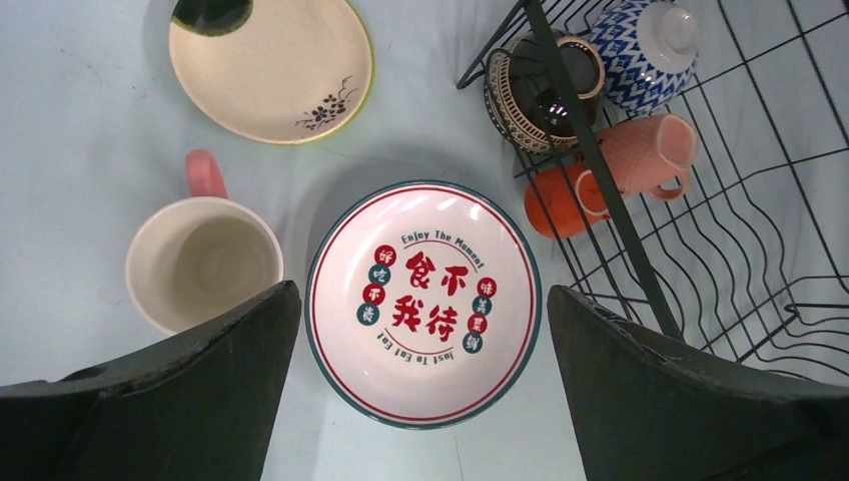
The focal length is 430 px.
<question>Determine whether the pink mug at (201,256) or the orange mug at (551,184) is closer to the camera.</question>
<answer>The nearer one is the pink mug.</answer>
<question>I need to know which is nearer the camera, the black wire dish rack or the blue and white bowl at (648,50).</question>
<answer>The blue and white bowl, by the look of it.</answer>
